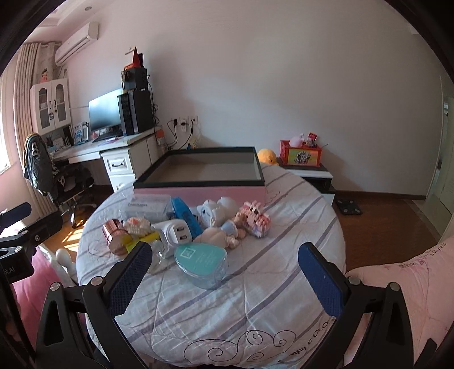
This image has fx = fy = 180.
### To slide the rose-gold tin at (114, 235) away from the centre of the photo, which side of it should I push, left or right?
right

### Suppose two grippers wait at opposite side edges of the image. Which one, left or right, has the shorter reach to the red toy box at (300, 153)?
right

